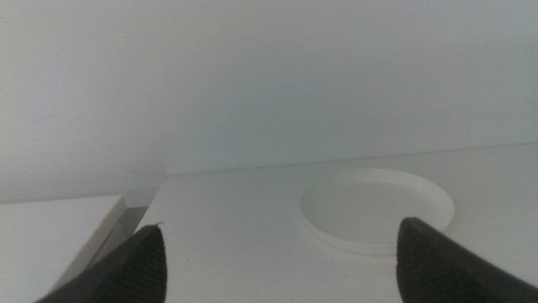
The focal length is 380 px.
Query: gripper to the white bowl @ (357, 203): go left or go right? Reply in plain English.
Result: Confirmed: right.
